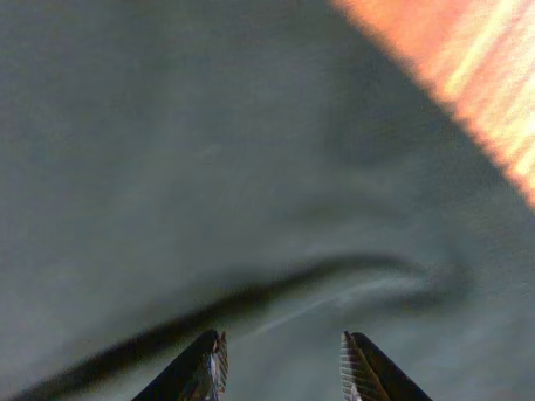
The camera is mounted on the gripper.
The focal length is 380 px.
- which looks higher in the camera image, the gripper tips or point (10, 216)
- Point (10, 216)
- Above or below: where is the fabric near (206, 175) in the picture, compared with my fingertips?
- Above
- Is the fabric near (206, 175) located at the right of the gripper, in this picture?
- No
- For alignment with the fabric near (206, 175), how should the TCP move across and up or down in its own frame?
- Left 29 mm, up 23 mm
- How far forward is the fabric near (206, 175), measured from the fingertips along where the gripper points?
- 64 mm
